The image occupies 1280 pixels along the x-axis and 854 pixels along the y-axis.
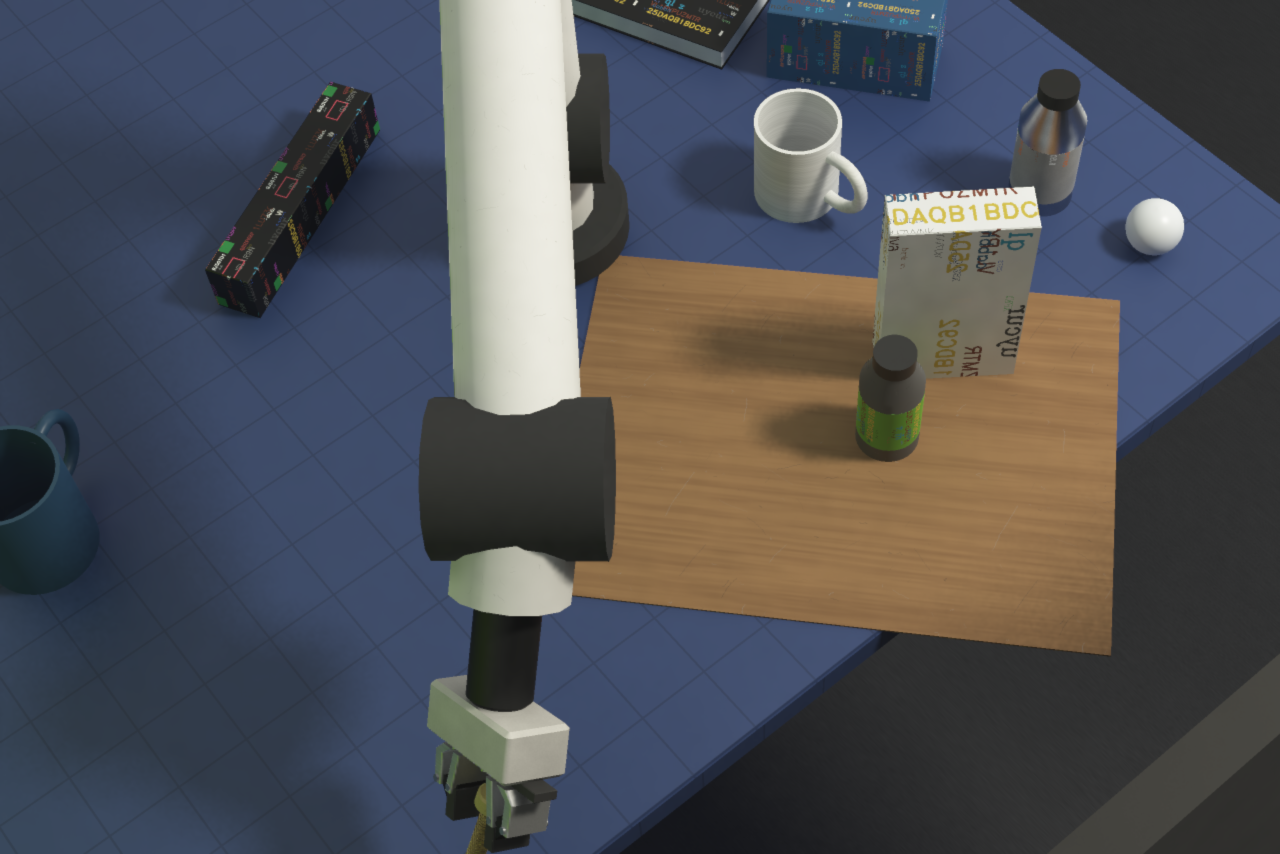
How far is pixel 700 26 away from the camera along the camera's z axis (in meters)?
1.615

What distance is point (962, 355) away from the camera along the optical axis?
1.411 m

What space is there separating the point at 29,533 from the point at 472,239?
41.5 cm

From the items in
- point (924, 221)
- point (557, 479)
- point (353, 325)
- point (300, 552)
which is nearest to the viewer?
point (557, 479)

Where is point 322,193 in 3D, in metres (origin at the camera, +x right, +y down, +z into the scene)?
(-0.249, -0.183, 1.533)

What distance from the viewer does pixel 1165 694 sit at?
230.3 centimetres

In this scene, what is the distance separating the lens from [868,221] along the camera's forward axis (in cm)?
152.1

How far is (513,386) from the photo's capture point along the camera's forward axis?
1.088m

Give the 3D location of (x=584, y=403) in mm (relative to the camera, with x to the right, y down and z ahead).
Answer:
(-31, -13, 1093)

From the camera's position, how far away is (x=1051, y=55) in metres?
1.606

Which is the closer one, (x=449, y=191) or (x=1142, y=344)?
(x=449, y=191)

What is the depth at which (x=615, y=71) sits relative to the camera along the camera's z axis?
1621 mm

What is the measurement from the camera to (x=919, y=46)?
60.46 inches

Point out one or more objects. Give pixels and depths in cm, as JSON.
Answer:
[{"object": "bottle", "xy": [890, 400], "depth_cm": 133.6}]

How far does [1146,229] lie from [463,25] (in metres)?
0.585

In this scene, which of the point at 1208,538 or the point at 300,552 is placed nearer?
the point at 300,552

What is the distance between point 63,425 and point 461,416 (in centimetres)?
42.8

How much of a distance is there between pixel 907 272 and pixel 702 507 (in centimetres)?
22.0
